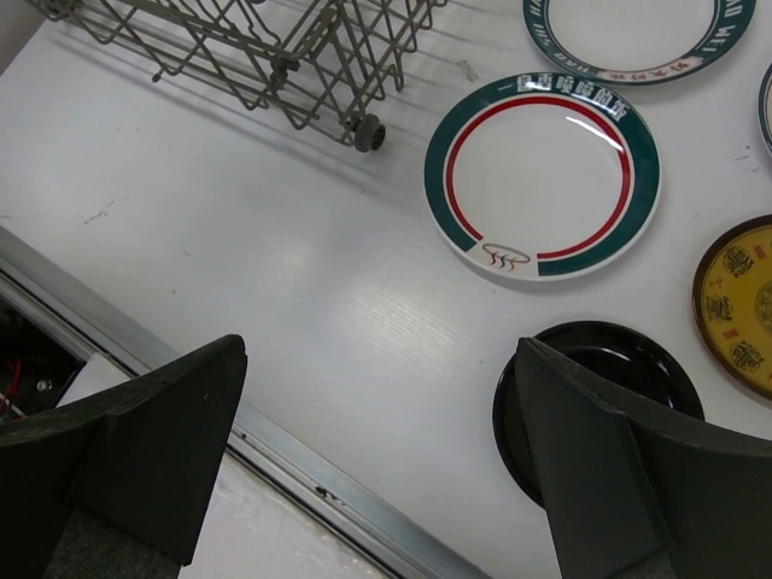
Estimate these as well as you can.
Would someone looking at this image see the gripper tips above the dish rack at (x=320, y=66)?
No.
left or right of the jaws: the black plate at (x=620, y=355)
right
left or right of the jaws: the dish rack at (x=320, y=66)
left
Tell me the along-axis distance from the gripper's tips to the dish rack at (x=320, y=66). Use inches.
15.7
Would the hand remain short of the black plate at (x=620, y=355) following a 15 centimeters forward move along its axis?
No.
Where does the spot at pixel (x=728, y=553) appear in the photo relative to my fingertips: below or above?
Below.
